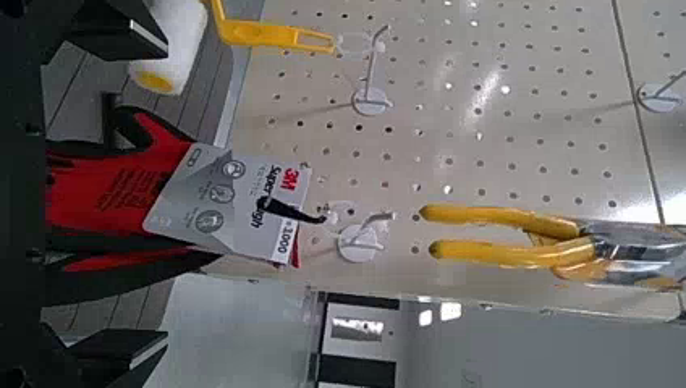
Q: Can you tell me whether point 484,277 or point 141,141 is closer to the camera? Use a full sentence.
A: Looking at point 484,277 and point 141,141, what sits nearer the lens is point 141,141.
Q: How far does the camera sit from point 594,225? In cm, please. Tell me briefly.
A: The range from the camera to point 594,225 is 21.7 cm.
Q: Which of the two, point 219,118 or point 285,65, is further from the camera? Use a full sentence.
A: Seen from the camera, of point 219,118 and point 285,65 the further one is point 219,118.
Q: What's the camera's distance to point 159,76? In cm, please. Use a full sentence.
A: The distance between the camera and point 159,76 comes out to 26.8 cm.
